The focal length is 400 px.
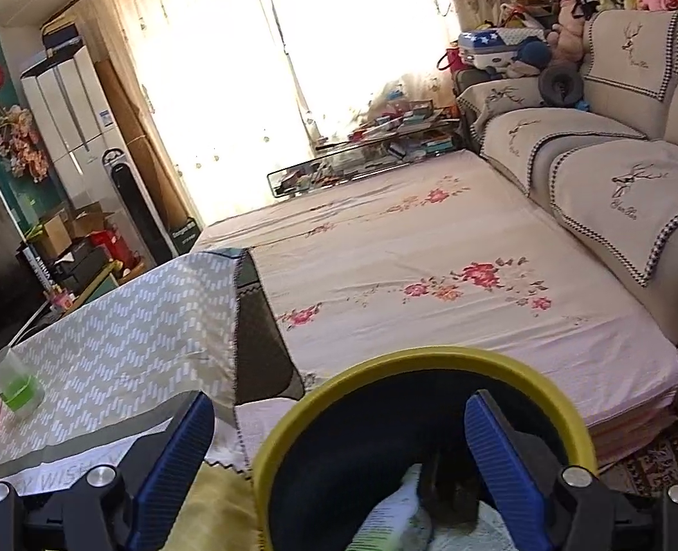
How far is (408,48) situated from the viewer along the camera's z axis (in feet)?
7.735

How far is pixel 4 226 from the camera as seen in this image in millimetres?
1582

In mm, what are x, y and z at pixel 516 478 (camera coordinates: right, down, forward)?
(40, 45, 74)

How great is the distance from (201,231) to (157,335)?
2650mm

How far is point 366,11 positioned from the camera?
2220 mm

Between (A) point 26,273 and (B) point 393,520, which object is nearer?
(B) point 393,520

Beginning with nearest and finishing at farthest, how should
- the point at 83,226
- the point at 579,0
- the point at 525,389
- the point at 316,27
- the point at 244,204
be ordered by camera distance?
1. the point at 525,389
2. the point at 579,0
3. the point at 83,226
4. the point at 316,27
5. the point at 244,204

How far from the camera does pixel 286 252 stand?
1.791 m

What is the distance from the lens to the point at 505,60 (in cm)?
180.1

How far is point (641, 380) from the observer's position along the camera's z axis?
0.649 m

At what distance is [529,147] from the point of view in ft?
4.380

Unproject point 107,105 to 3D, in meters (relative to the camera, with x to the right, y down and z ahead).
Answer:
(-1.552, -1.166, 2.155)

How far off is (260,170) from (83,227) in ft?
4.288

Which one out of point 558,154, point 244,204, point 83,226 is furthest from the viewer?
point 244,204

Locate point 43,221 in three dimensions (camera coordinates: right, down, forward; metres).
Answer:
(-1.742, -0.346, 1.846)

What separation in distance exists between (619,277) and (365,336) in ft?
2.467

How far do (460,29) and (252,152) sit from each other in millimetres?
1725

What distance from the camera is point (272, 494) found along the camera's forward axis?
0.250 metres

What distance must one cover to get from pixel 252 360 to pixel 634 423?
0.808 m

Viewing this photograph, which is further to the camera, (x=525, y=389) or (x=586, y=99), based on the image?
(x=586, y=99)

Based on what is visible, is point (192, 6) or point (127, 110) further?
point (127, 110)

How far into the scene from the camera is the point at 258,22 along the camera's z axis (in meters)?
2.258

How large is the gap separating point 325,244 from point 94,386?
1415 mm
